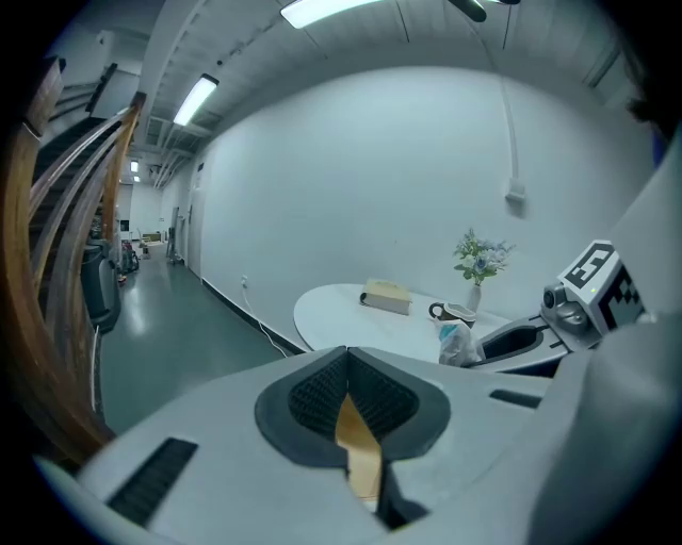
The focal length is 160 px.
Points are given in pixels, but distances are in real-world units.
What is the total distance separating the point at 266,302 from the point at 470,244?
53.57 inches

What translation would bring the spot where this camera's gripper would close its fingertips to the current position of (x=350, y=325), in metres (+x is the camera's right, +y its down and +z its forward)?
(0.008, 0.079, 0.263)

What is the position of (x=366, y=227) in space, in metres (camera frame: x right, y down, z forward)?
(0.118, -0.226, 0.818)

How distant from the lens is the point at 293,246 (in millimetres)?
1040

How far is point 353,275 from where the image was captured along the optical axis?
87.6 centimetres

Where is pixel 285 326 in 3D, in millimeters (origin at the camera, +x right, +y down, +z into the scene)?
(-454, 436, 1171)

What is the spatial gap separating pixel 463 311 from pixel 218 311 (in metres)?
2.001

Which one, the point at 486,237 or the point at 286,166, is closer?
the point at 486,237

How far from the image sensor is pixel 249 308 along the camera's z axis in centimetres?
136.3

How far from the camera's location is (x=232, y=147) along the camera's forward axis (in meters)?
1.354

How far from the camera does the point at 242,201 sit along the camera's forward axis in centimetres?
127.2

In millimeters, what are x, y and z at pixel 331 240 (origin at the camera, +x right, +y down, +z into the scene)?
(-66, -175, 911)

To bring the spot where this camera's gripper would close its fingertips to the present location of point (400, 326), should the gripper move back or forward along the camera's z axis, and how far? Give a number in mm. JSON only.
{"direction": "forward", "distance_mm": 294}

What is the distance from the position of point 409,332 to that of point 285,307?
98.0cm

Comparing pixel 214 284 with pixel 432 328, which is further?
pixel 214 284

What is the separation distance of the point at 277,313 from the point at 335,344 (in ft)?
3.426

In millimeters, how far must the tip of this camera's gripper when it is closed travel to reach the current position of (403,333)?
313

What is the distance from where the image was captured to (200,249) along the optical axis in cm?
183.6

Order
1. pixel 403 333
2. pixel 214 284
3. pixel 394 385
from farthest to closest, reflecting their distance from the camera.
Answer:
pixel 214 284 → pixel 403 333 → pixel 394 385

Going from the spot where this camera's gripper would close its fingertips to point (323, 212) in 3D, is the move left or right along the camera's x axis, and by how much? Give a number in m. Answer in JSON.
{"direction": "left", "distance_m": 0.127}

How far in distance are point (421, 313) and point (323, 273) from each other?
2.000 ft

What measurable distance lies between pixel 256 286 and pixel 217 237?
0.899 metres

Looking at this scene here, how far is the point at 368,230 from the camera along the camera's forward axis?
0.815m

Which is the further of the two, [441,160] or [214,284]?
[214,284]

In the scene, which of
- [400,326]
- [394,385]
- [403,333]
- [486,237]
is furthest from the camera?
[486,237]

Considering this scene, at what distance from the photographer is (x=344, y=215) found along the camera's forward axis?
86.1cm

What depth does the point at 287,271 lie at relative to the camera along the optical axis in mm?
1090
